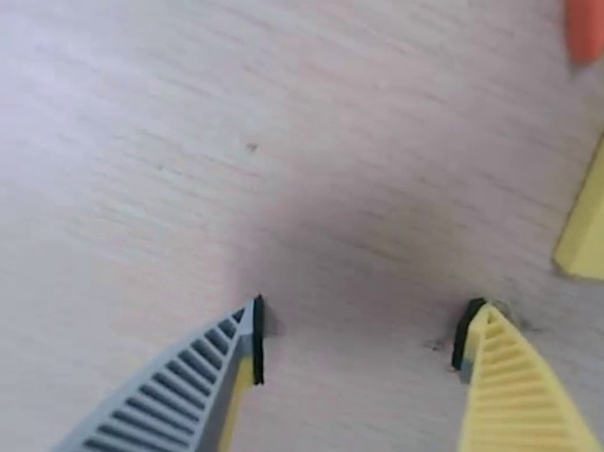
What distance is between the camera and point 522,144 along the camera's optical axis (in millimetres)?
96

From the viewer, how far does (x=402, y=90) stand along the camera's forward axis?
0.091 meters

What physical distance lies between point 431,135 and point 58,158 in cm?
6.6

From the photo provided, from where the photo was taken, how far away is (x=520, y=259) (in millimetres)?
108

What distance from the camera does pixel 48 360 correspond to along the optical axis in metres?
0.117

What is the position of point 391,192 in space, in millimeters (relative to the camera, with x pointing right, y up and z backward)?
(17, 6, -100)

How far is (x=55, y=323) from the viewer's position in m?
0.112

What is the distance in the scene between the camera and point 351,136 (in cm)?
9.4

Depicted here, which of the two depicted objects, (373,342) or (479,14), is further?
(373,342)

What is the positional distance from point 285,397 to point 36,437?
0.206 feet

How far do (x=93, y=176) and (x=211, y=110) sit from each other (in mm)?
25

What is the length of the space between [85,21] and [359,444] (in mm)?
111

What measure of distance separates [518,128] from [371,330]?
0.165ft

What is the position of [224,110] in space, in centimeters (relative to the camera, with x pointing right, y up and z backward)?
(-1.3, 2.0, -9.1)

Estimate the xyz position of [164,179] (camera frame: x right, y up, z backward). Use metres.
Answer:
(-0.025, 0.008, -0.097)

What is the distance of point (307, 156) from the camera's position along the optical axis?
3.76 inches

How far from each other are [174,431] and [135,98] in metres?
0.054

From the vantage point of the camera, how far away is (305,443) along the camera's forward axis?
0.436ft

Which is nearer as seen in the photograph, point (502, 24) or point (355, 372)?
point (502, 24)

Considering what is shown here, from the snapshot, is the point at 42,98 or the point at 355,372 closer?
the point at 42,98

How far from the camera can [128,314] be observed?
11.1cm
